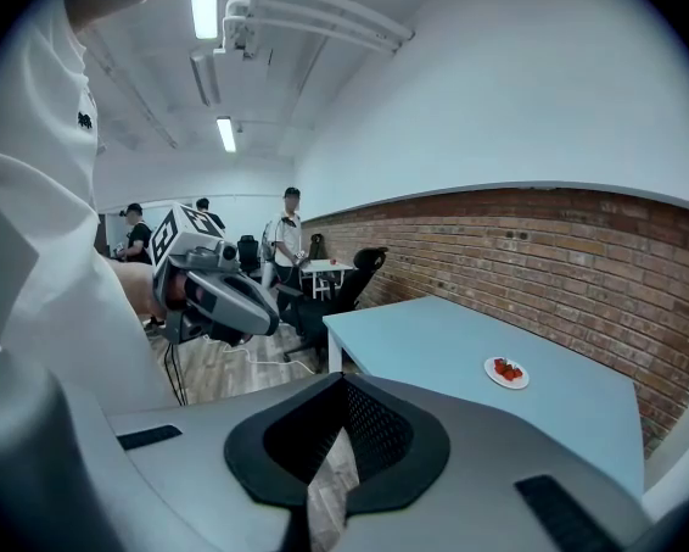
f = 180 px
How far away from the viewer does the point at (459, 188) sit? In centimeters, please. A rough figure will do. Approx. 84cm.
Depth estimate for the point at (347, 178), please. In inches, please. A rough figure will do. Approx. 74in.
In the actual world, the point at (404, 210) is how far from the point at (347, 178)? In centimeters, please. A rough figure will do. Approx. 87cm.
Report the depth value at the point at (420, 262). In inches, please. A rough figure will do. Approx. 50in.
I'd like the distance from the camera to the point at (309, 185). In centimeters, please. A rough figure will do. Approx. 308cm.
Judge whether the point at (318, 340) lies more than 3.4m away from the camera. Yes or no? No.
